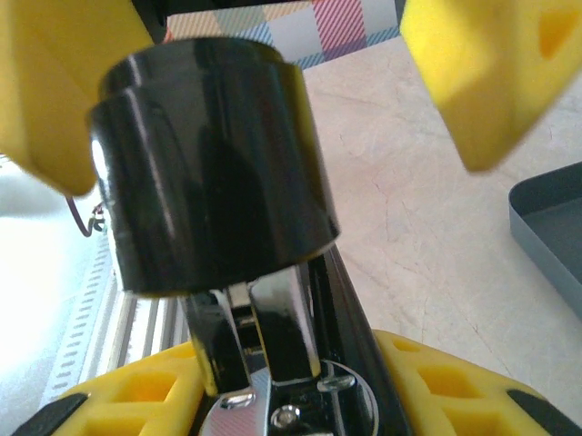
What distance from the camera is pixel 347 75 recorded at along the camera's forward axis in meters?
0.593

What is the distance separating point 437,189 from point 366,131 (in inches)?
5.62

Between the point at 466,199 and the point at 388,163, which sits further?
the point at 388,163

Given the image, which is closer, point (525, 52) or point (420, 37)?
point (525, 52)

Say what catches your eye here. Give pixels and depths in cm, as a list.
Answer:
- tray (546,219): 31.9 cm

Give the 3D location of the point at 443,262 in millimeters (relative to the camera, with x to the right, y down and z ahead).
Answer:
(143, 40, 325)

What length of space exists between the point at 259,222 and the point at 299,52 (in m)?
0.737

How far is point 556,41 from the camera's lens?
4.5 cm

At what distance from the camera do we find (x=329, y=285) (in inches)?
3.04

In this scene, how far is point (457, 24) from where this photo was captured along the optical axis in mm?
61

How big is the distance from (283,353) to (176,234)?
2.9 cm

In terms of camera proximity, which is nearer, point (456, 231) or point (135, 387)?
point (135, 387)

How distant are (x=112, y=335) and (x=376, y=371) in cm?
39.2

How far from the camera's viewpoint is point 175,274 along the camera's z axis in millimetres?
50

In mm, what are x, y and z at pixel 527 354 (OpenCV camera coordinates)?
(176, 99, 258)

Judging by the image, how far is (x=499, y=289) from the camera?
295 millimetres

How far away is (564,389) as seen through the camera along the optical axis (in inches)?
9.42

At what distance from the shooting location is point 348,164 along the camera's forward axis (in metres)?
0.450
